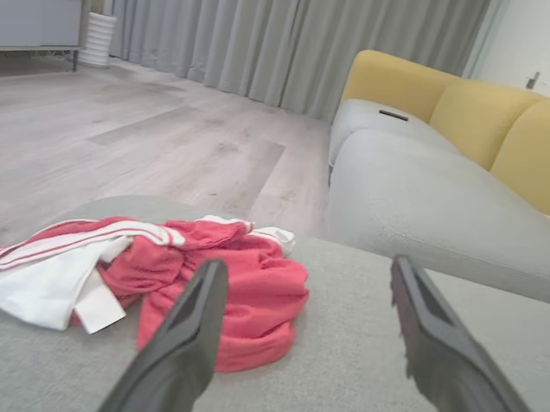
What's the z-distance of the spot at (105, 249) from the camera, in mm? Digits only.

310

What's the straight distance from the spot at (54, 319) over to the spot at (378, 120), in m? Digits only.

1.846

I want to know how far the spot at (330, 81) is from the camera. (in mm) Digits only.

3846

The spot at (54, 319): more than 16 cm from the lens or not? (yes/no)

Yes.

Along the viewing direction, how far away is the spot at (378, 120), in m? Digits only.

1.955

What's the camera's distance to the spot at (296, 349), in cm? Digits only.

30.9

